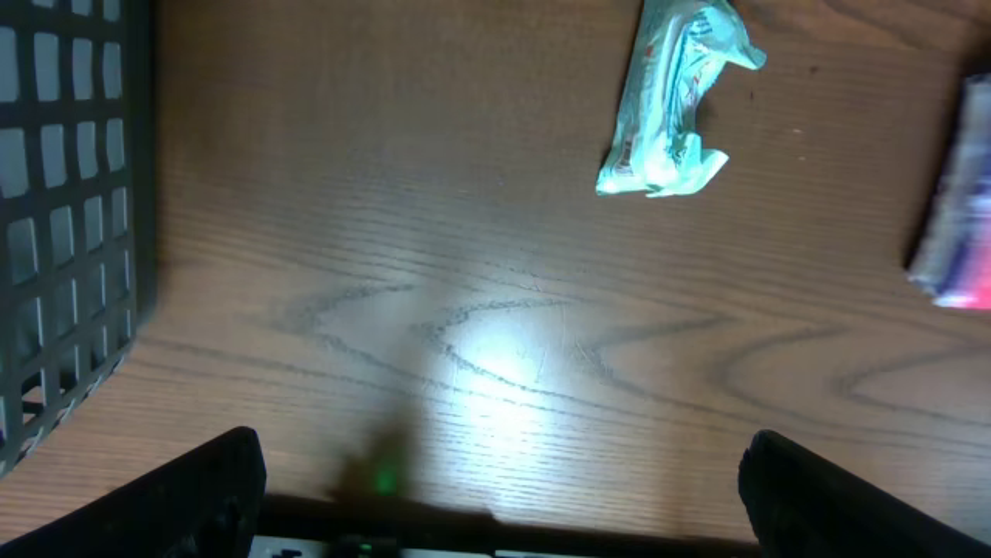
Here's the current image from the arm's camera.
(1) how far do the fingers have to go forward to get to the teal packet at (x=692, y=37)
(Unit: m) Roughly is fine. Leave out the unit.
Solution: 0.20
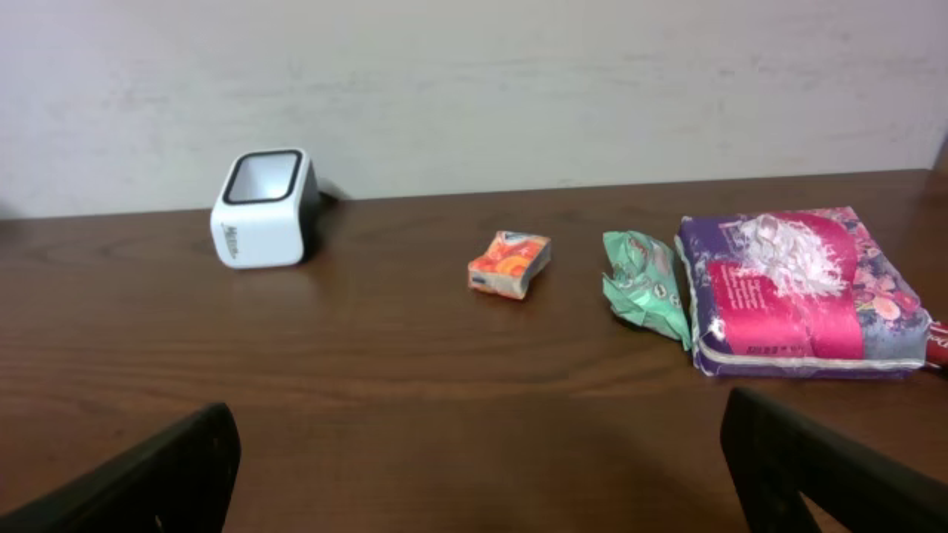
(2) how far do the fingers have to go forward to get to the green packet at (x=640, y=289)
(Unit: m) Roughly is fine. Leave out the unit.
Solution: 0.24
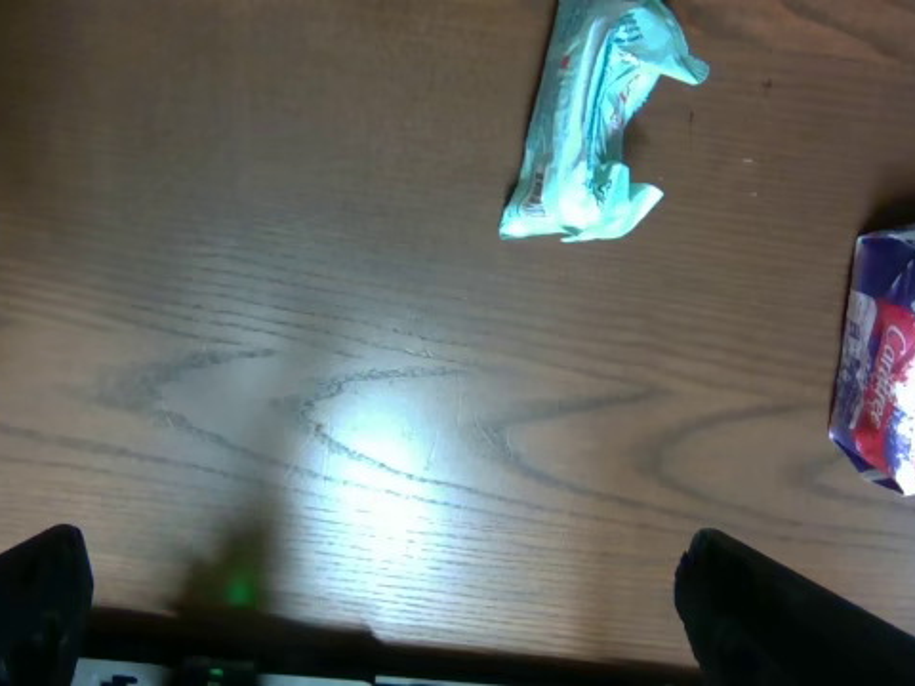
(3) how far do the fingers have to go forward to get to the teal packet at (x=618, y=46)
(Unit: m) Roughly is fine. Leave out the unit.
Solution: 0.20
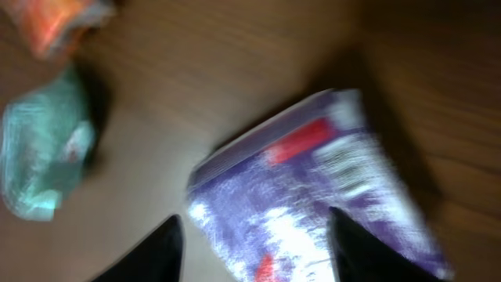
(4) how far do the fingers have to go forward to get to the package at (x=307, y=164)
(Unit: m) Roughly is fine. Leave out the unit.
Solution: 0.05
